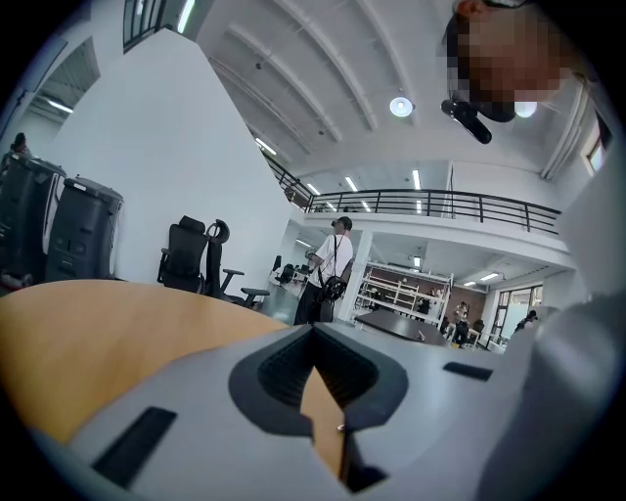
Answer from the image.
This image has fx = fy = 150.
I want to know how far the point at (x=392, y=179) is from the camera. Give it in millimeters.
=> around 6175mm
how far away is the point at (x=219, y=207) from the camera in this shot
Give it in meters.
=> around 1.913m
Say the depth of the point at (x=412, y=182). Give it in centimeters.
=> around 582.7cm
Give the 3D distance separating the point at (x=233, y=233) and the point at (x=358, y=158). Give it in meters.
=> around 5.555m
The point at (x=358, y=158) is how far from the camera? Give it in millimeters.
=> around 5267mm
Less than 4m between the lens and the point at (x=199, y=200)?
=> yes
